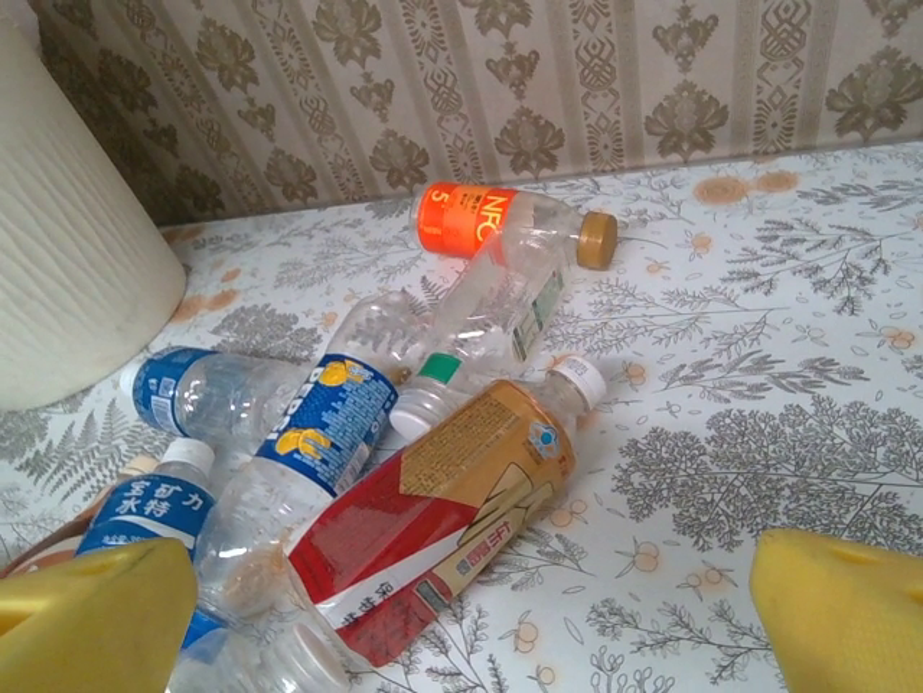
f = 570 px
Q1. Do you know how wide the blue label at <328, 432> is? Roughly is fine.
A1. Looks like 2 inches.

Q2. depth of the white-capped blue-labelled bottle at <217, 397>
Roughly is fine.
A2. It's about 14 inches away.

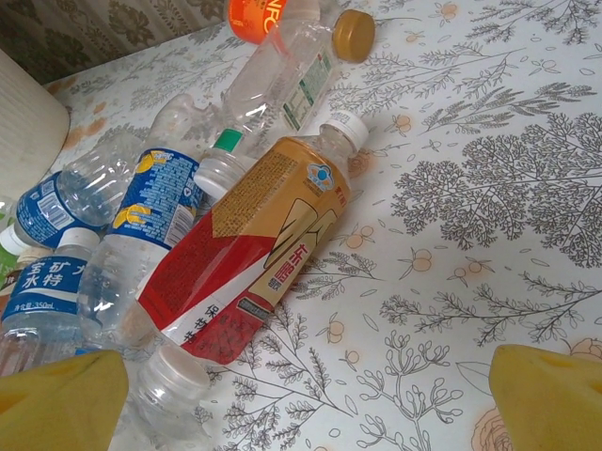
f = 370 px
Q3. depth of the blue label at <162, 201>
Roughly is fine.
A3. It's about 11 inches away.

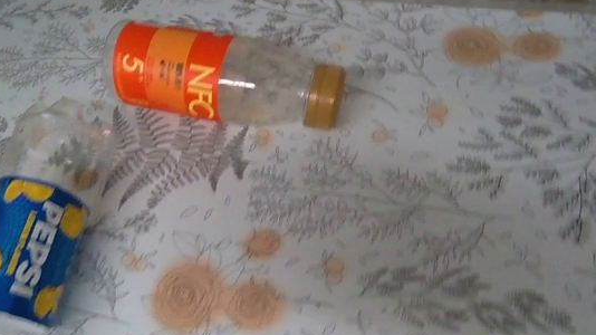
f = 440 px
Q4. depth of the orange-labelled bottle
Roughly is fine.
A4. It's about 11 inches away.

